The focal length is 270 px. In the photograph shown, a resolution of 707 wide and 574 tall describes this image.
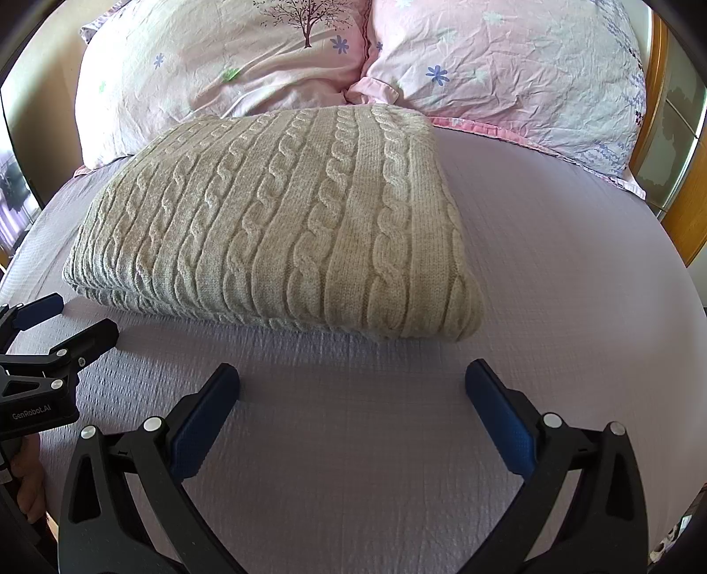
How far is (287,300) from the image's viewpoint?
0.08 meters

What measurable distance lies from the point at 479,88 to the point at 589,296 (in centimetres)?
24.8

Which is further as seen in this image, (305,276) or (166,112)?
(166,112)

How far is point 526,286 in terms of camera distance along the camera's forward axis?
0.12 m

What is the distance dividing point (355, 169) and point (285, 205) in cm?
3.3

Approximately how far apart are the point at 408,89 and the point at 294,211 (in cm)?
25.9

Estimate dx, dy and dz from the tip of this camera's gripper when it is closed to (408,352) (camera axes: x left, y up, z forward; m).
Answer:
(-0.019, 0.013, -0.030)

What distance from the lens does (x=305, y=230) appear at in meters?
0.08

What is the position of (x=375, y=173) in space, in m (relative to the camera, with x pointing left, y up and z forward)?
(-0.008, 0.045, 0.101)

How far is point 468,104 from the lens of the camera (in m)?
0.24

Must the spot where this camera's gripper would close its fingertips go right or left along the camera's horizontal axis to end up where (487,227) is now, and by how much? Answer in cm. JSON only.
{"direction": "right", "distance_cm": 7.7}

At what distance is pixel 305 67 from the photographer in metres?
0.22

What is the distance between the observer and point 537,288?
0.12 metres

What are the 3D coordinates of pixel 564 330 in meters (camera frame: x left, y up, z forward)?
(-0.099, -0.020, 0.100)

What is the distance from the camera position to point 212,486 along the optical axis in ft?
0.21

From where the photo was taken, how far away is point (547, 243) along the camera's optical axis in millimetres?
139

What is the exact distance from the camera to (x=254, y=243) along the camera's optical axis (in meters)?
0.08

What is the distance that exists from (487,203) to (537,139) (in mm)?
213

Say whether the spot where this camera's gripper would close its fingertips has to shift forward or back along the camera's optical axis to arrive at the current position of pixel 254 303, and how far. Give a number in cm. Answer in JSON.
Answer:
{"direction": "back", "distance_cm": 4.9}

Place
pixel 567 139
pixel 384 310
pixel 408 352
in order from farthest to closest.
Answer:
pixel 567 139
pixel 408 352
pixel 384 310

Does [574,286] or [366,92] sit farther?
[366,92]

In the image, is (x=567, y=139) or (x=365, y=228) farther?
(x=567, y=139)

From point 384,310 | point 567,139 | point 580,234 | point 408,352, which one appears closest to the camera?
point 384,310

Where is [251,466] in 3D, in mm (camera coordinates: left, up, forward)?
(35, -59, 72)

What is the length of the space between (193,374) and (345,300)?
0.07 meters

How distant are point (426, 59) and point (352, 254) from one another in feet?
0.92

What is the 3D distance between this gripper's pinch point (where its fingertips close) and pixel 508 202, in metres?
0.15
